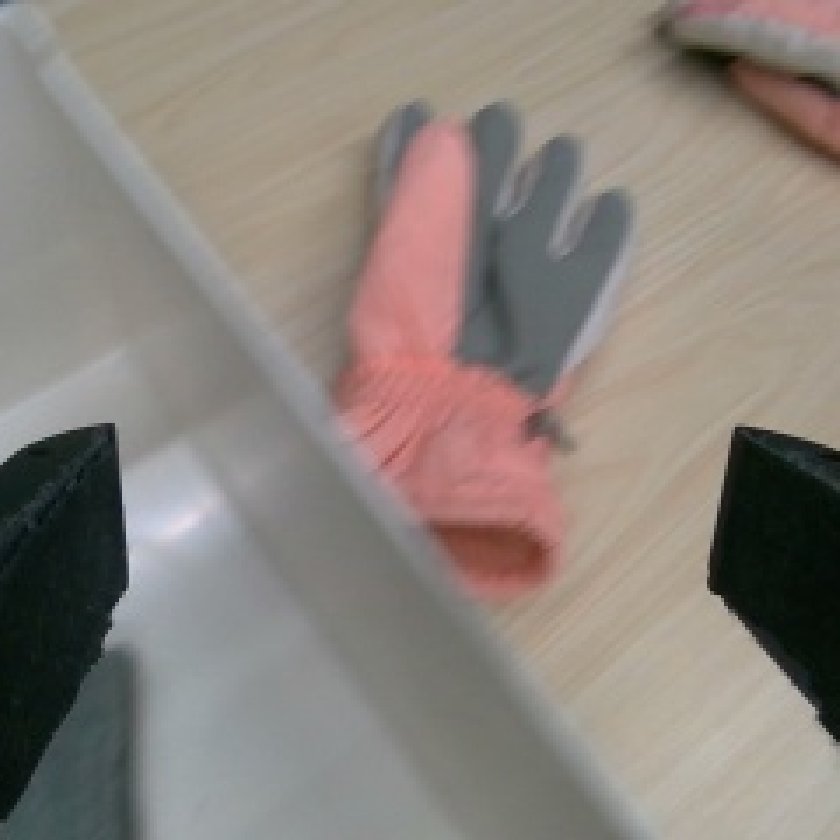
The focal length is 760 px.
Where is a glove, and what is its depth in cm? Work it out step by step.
Location: (495, 260)
Edge pixels: (351, 320), (573, 369)
Apparent size = sqrt((573 - 351)^2 + (369 - 320)^2) = 227 px
Physical size: about 8.6 cm
Depth = focal length * physical size / apparent size = 760 * 8.6 / 227 = 28.8 cm
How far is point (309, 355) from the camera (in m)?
0.31
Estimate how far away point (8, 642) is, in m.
0.07
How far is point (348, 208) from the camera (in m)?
0.34
